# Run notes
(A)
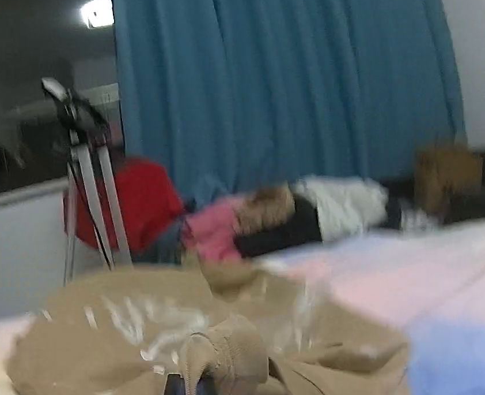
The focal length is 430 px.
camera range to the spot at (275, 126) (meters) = 1.8
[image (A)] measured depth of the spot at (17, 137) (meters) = 1.7
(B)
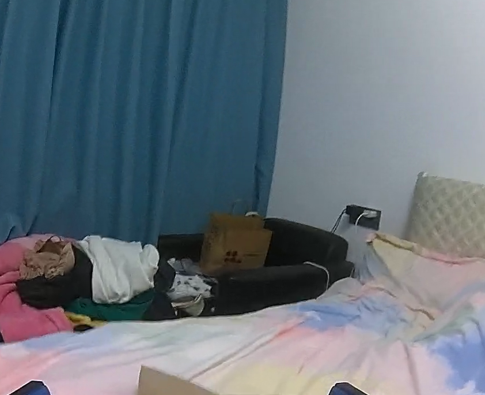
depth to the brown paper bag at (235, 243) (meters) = 2.0
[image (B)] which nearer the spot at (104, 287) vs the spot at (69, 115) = spot at (104, 287)
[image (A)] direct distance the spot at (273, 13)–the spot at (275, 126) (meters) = 0.5
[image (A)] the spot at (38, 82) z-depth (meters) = 1.7
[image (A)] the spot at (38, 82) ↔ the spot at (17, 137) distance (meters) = 0.3
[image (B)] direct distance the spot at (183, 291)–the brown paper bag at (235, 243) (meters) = 0.4
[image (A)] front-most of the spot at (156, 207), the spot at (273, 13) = spot at (156, 207)
